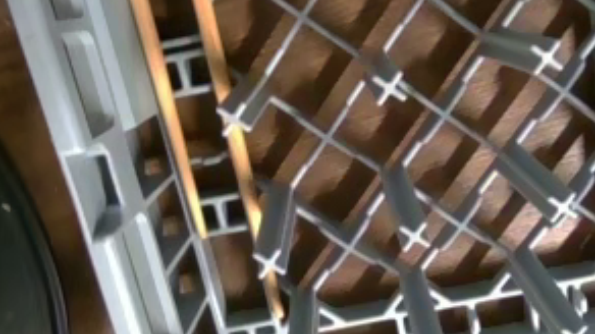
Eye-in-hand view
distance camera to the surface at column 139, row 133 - 32.2 centimetres
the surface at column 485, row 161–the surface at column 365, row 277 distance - 8.4 centimetres
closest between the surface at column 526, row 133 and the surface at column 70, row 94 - the surface at column 70, row 94
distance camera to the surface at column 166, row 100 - 29.7 centimetres
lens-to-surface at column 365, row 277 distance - 33.7 centimetres
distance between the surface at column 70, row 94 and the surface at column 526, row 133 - 19.5 centimetres
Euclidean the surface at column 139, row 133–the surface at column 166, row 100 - 3.3 centimetres
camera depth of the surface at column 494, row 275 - 33.3 centimetres
